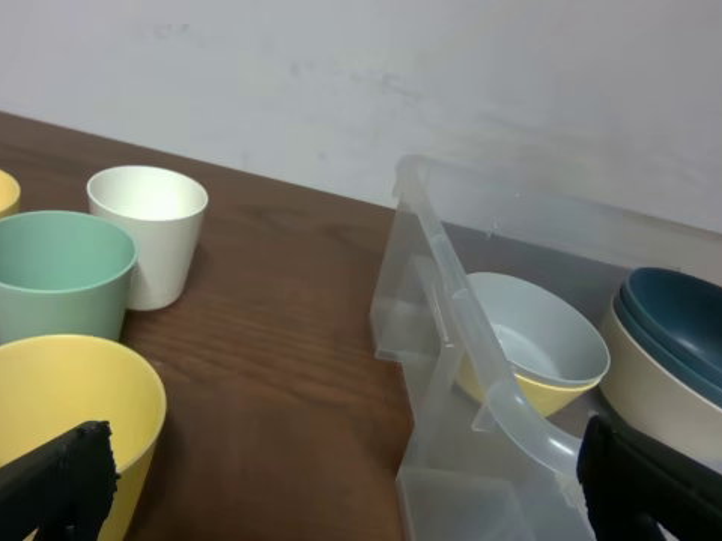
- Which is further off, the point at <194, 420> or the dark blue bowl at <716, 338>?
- the dark blue bowl at <716, 338>
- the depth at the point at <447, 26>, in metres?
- ~0.522 metres
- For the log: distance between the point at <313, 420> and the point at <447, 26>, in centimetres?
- ~43.2 centimetres
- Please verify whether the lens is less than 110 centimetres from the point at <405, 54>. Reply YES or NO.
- YES
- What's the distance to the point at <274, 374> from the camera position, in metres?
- ~0.326 metres
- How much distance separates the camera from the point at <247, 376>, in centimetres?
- ~31.7 centimetres
